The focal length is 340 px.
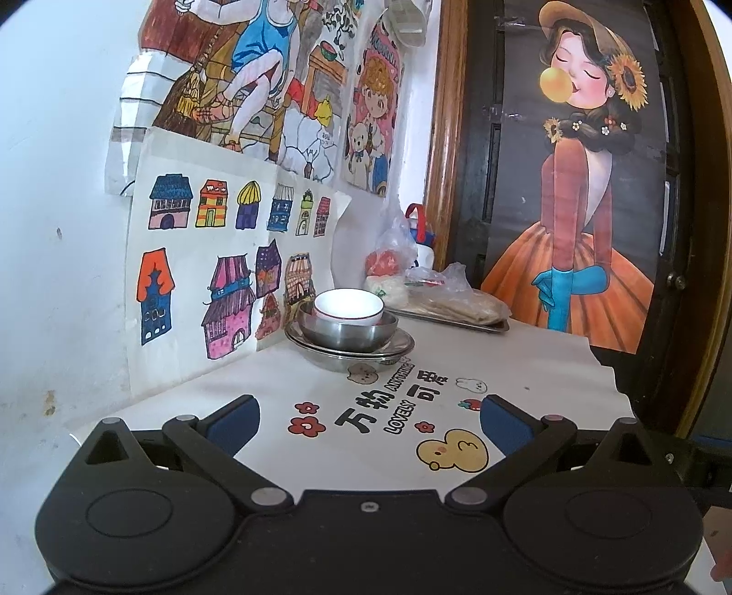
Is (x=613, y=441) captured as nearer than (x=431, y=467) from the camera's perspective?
Yes

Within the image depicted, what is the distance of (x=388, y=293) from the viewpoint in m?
0.664

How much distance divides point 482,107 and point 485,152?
161 mm

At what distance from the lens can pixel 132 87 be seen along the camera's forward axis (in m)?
0.169

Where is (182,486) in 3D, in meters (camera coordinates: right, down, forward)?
(-0.038, 0.035, 0.056)

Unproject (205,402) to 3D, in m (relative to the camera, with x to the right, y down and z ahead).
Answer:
(-0.150, 0.079, 0.279)

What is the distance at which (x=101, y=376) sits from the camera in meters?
0.212

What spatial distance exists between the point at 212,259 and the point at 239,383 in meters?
0.129

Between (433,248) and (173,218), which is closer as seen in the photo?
(173,218)

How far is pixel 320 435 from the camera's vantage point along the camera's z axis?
26.9 cm

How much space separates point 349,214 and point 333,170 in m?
0.111

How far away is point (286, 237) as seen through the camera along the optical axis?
17.12 inches

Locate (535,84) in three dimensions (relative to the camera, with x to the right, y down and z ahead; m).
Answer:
(0.542, -0.756, 0.830)

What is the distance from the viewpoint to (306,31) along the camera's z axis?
33.1cm

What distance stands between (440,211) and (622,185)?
65.2 cm

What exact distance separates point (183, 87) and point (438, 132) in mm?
706

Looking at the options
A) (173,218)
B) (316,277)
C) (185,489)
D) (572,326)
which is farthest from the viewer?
(572,326)

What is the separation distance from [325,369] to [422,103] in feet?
2.472

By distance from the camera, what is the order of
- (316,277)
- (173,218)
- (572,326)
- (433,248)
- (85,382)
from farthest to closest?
1. (572,326)
2. (433,248)
3. (316,277)
4. (173,218)
5. (85,382)

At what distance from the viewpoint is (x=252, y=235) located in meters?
0.363

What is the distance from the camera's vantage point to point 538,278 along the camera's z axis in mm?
976

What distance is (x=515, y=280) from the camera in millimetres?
1004
